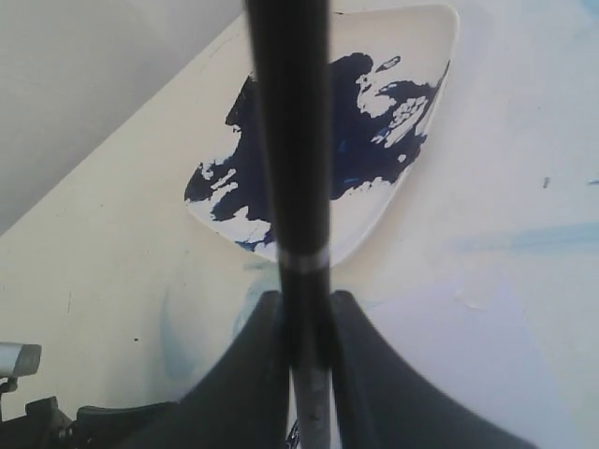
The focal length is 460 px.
Is the surface at (446, 117) further back in the scene than the surface at (492, 190)?
yep
Tell me the distance from the camera to the surface at (237, 93).
That's 53.8 cm.
Would the surface at (102, 430) be more than 50 cm from the camera in this shot?
nope
How far back from the lens is the surface at (60, 122)?
Estimated at 78.6 cm.
How far does the surface at (102, 430) sit from the surface at (446, 117)?
Around 33.8 cm, point to point.
What depth would a depth sensor at the camera report for the surface at (565, 300)?
About 24.1 cm.
